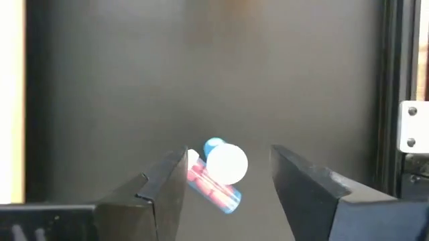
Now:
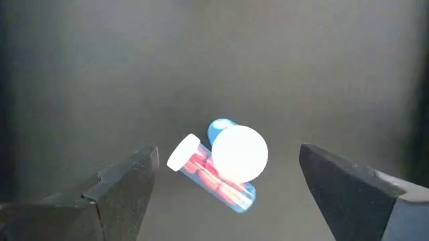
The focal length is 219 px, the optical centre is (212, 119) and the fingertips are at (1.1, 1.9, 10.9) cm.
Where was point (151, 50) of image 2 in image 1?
[160, 79]
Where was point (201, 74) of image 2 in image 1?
[199, 100]
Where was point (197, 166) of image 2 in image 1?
[195, 175]
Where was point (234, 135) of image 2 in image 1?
[224, 152]
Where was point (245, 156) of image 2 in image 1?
[232, 167]
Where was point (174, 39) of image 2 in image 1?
[178, 70]
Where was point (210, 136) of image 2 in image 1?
[205, 151]
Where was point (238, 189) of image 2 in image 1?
[227, 194]
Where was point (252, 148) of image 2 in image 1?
[237, 163]
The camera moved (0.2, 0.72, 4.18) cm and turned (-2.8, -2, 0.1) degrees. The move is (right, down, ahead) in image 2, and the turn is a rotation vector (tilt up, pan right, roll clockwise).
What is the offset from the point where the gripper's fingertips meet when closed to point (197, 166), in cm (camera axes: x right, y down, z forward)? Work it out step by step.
In image 1: (195, 175)
Lens distortion: small
Without the rotation = (195, 175) rotated by (2.8, 2, -0.1) degrees = (203, 164)
Shift in x = 203 - 197 = 6 px, too small to triangulate
Depth ≈ 15.3 cm
Right of the camera = (x - centre x) × depth / focal length = (197 - 212) × 15.3 / 219 = -1.0 cm
Down from the camera = (y - centre y) × depth / focal length = (166 - 119) × 15.3 / 219 = 3.3 cm
Offset = (right, down, depth) - fingertips = (-1.0, 3.3, 15.3) - (1.1, 1.9, 10.9) = (-2.1, 1.4, 4.4) cm
Between the fingers? no
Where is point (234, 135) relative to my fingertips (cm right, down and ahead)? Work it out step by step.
In image 1: (224, 152)
Lens distortion: small
Without the rotation = (224, 152) rotated by (2.8, 2, -0.1) degrees = (232, 141)
Shift in y = 141 - 135 = 6 px, too small to triangulate
Depth ≈ 11.9 cm
Right of the camera = (x - centre x) × depth / focal length = (234 - 212) × 11.9 / 219 = 1.2 cm
Down from the camera = (y - centre y) × depth / focal length = (135 - 119) × 11.9 / 219 = 0.9 cm
Offset = (right, down, depth) - fingertips = (1.2, 0.9, 11.9) - (1.1, 1.9, 10.9) = (0.1, -1.0, 1.0) cm
Between the fingers? maybe
